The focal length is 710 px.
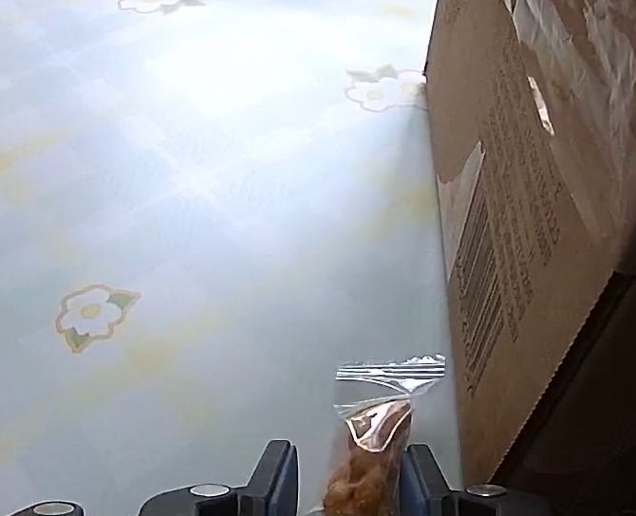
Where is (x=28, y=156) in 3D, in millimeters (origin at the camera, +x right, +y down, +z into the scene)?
(-108, -38, 248)

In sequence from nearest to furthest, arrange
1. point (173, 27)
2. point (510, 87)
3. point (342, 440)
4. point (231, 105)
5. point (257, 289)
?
point (510, 87), point (342, 440), point (257, 289), point (231, 105), point (173, 27)

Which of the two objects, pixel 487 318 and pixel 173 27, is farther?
pixel 173 27

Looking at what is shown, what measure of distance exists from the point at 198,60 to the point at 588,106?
224mm

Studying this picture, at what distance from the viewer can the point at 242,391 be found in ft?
0.618

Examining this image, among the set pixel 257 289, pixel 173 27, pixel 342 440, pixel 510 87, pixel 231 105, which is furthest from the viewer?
pixel 173 27

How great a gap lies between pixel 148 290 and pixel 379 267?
2.83 inches

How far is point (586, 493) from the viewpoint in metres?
0.141

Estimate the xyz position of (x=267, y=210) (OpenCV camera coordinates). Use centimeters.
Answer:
(-1.7, -1.6, 23.7)

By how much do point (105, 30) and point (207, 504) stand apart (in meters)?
0.268

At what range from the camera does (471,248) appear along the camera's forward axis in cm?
18.7

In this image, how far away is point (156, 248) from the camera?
221 mm

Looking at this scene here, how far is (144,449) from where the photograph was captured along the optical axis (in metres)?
0.173

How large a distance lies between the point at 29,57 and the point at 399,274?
198 mm

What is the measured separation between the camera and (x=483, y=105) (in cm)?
18.3

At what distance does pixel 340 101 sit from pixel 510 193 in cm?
14.7

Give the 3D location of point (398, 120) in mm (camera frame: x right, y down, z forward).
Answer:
(32, -55, 279)

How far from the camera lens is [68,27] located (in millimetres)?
317

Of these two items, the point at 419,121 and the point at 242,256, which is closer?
the point at 242,256

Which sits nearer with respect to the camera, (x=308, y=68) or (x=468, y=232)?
(x=468, y=232)

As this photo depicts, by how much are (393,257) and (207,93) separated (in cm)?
11.1

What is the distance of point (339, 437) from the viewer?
0.593ft

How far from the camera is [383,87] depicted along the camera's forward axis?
296mm
